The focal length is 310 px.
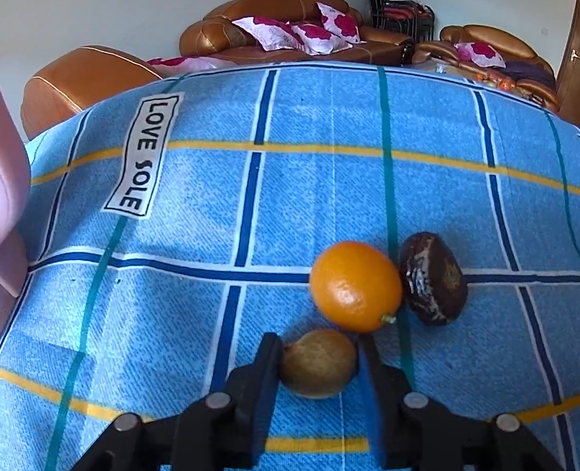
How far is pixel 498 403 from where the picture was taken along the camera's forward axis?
9.4 cm

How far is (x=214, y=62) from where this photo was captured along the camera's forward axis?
1.107 meters

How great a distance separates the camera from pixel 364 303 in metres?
0.111

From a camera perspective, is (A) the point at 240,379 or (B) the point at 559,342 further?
(B) the point at 559,342

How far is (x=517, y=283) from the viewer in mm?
137

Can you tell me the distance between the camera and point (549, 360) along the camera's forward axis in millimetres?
103

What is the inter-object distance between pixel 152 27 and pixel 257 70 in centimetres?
215.6

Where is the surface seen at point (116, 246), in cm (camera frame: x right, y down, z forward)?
(-9.8, 0.4, 15.4)

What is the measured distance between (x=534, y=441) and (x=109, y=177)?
24.6cm

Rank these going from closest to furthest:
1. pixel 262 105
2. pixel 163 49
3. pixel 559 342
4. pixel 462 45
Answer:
pixel 559 342
pixel 262 105
pixel 163 49
pixel 462 45

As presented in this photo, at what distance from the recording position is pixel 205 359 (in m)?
0.116

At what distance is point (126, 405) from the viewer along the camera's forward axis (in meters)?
0.097

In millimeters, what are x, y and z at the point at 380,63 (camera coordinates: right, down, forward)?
(753, -1531, 2329)

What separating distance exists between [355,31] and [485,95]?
9.343ft

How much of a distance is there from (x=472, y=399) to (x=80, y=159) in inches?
11.10

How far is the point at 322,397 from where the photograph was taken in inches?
3.92

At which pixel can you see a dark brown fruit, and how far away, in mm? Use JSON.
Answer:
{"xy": [433, 278], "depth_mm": 114}

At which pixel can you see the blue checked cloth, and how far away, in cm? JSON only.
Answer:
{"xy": [275, 202], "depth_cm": 16.9}

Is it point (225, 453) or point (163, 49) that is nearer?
point (225, 453)

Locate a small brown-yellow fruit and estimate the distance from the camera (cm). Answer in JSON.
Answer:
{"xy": [319, 364], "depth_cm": 9.8}
